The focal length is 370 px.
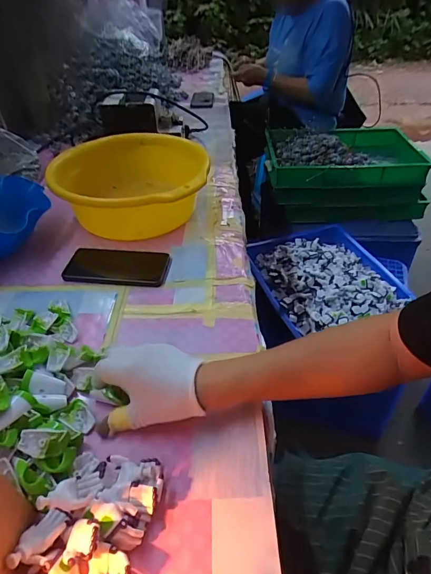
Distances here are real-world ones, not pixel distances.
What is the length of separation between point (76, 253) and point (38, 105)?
25.30 inches

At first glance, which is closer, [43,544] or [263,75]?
[43,544]

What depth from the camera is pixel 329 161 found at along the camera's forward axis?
4.369 ft

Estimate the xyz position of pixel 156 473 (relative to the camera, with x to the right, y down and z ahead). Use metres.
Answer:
(-0.056, 0.179, 0.354)

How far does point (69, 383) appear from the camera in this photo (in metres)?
0.429

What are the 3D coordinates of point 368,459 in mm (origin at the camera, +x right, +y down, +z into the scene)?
(193, 218, 466)

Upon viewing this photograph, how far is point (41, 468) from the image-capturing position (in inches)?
13.88

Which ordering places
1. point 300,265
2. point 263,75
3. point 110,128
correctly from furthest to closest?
point 263,75, point 300,265, point 110,128

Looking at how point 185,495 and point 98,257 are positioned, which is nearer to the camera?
point 185,495

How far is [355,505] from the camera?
407 mm

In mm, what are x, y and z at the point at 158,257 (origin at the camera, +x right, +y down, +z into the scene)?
(-98, -51, 641)

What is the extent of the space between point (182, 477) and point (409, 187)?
137.1cm

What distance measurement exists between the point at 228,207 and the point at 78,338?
1.338 ft

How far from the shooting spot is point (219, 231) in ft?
2.253

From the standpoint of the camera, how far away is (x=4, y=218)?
67.7cm

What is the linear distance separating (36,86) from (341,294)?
3.330 ft

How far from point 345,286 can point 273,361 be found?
69.3 cm

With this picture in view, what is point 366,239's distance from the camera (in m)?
1.389

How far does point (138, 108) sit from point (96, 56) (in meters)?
0.452

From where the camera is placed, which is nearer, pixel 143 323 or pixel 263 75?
pixel 143 323

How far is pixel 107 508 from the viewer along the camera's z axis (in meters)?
0.317

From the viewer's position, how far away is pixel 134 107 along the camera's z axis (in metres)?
0.825

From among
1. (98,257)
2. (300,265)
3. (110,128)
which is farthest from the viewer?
(300,265)
